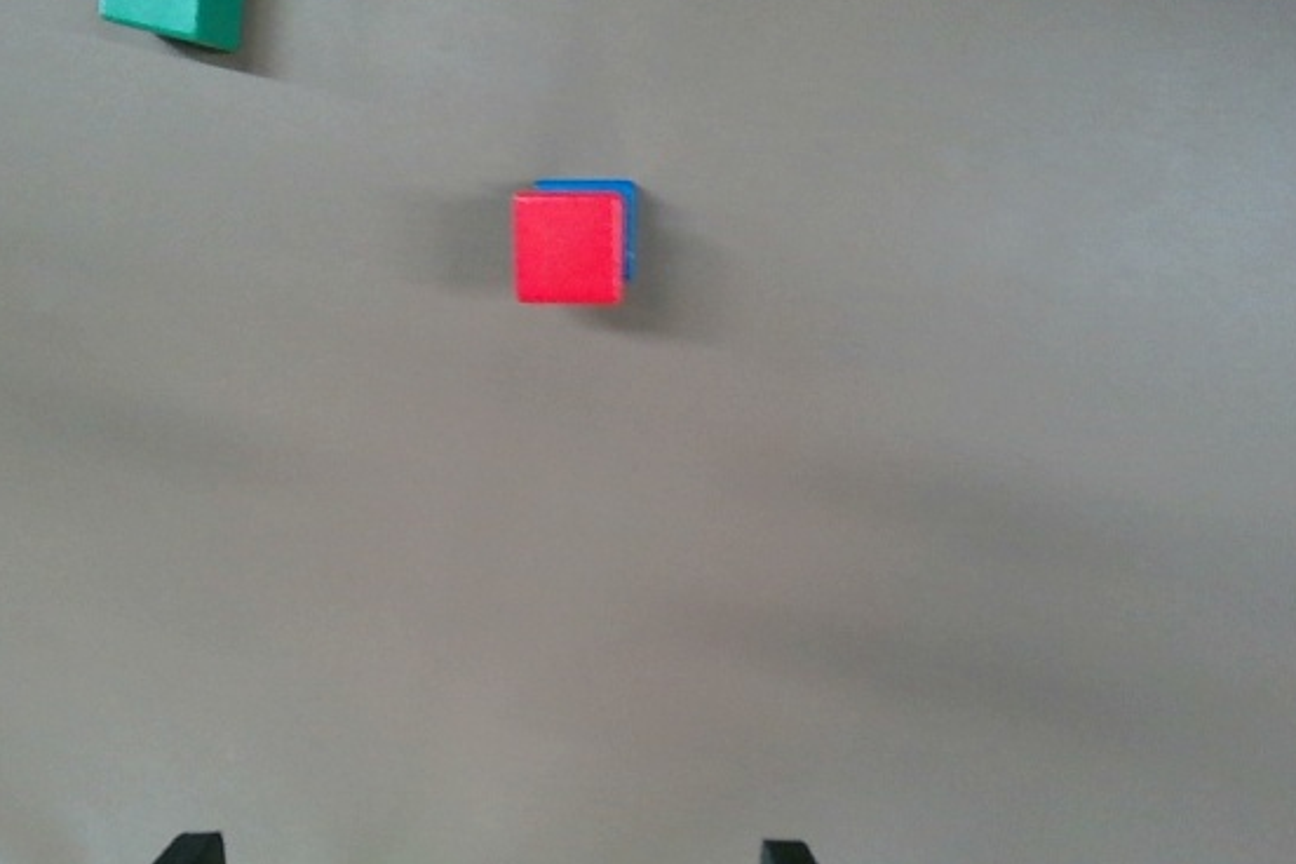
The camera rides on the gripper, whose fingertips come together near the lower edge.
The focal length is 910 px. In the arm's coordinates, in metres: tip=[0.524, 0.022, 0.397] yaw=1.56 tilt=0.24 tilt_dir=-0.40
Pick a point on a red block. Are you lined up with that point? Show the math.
Red block: at (569, 233)
Spot straight below the gripper: (598, 407)
Gap right in the picture ≈ -0.010 m
Gap up in the picture ≈ 0.100 m
Picture right, in the arm's axes = (cos(yaw), sin(yaw)) = (cos(1.56), sin(1.56)) = (0.011, 1.000)
Picture up, in the arm's axes = (-sin(yaw), cos(yaw)) = (-1.000, 0.011)
Move = gap right · picture right + gap up · picture up = -0.010 · (0.011, 1.000) + 0.100 · (-1.000, 0.011) = (-0.100, -0.009) m
New position = tip + move = (0.524, 0.022) + (-0.100, -0.009) = (0.424, 0.013) m
Distance to move = √((-0.100)² + (-0.009)²) = 0.100 m
Lined up (within 0.02 m)? 0.100 ≥ 0.02, so no
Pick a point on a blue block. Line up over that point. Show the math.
Blue block: at (595, 186)
Spot straight below the gripper: (598, 407)
Gap right in the picture ≈ 0.000 m
Gap up in the picture ≈ 0.122 m
Picture right, in the arm's axes = (cos(yaw), sin(yaw)) = (cos(1.56), sin(1.56)) = (0.011, 1.000)
Picture up, in the arm's axes = (-sin(yaw), cos(yaw)) = (-1.000, 0.011)
Move = gap right · picture right + gap up · picture up = 0.000 · (0.011, 1.000) + 0.122 · (-1.000, 0.011) = (-0.122, 0.001) m
New position = tip + move = (0.524, 0.022) + (-0.122, 0.001) = (0.402, 0.023) m
Distance to move = √((-0.122)² + 0.001²) = 0.122 m
Lined up before moving (within 0.02 m)? 0.122 ≥ 0.02, so no
